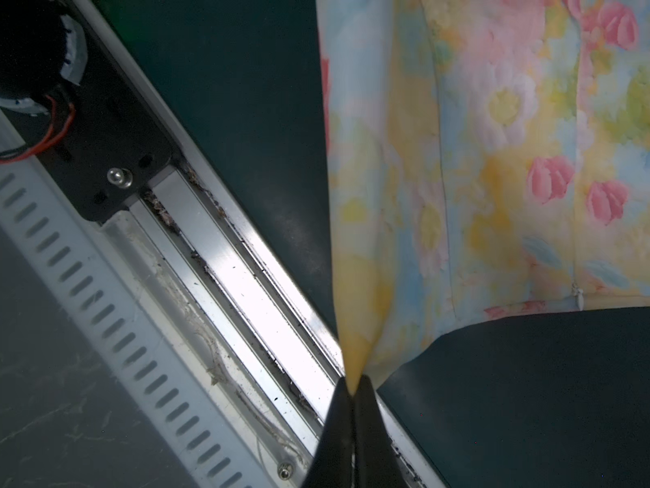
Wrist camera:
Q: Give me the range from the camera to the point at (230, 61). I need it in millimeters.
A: It's about 191 millimeters away.
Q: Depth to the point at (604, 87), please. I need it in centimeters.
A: Depth: 17.7 centimeters.
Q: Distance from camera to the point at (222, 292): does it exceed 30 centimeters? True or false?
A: false
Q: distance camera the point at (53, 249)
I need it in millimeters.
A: That's 199 millimeters.
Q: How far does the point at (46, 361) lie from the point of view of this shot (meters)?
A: Roughly 0.201 meters.
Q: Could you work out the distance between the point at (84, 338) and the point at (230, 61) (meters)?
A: Close to 0.204 meters.
